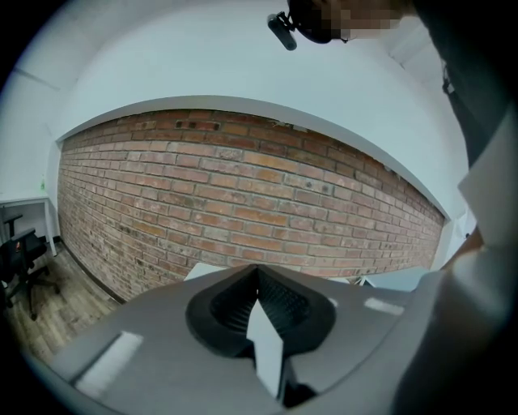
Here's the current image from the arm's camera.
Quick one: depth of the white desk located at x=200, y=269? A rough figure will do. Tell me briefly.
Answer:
46 centimetres from the camera.
